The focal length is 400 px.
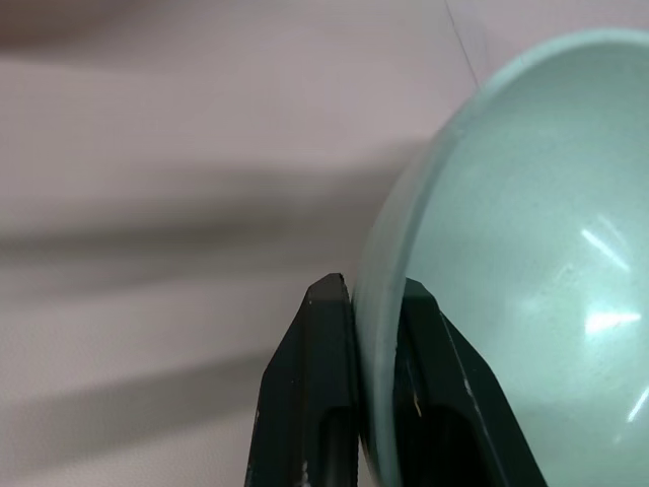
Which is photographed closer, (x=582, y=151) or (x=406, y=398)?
(x=406, y=398)

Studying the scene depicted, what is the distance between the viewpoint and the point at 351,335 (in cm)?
6.7

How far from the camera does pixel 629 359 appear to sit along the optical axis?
0.137 meters

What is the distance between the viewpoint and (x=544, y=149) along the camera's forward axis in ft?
0.384

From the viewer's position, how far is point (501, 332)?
129mm

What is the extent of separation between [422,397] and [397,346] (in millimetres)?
10

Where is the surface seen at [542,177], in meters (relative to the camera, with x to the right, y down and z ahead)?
(0.069, -0.020, 0.122)

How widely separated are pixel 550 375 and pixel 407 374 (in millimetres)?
99

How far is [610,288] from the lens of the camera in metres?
0.138

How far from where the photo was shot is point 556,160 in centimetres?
12.1

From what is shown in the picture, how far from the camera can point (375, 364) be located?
2.60 inches

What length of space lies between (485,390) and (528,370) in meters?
0.086

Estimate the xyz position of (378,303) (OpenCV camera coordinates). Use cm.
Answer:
(1.0, 1.0, 6.8)

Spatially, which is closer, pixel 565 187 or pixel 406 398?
pixel 406 398

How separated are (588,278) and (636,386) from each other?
3.9 centimetres

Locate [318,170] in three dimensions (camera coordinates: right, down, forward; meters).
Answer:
(0.000, -0.026, 0.144)

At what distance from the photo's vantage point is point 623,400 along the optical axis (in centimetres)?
13.5

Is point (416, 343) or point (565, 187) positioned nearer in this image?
point (416, 343)

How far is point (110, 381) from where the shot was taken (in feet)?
0.334

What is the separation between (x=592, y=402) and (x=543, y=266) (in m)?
0.052

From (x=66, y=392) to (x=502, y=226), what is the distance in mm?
128
